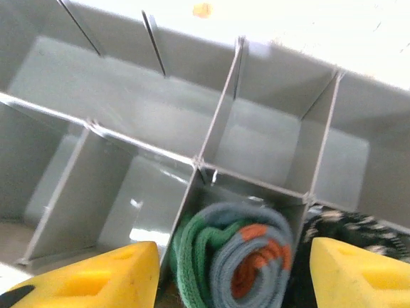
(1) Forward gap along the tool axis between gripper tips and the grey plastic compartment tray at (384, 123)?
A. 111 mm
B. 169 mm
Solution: A
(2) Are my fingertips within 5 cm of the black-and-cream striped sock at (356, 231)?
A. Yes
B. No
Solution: B
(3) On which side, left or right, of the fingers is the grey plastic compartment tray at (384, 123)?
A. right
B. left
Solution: A
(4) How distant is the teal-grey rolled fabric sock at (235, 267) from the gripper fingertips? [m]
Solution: 0.017 m
